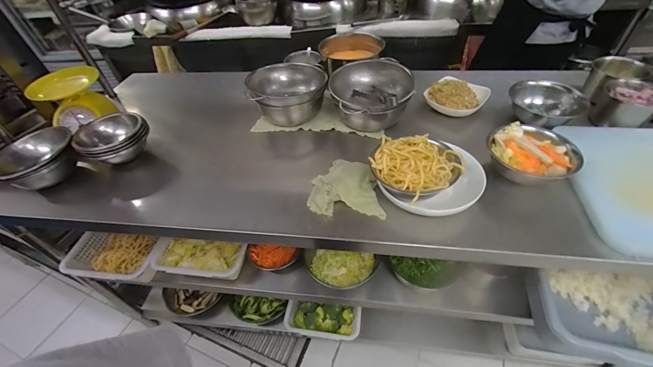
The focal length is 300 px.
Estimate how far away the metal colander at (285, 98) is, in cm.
85.2
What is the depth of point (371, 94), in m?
0.737
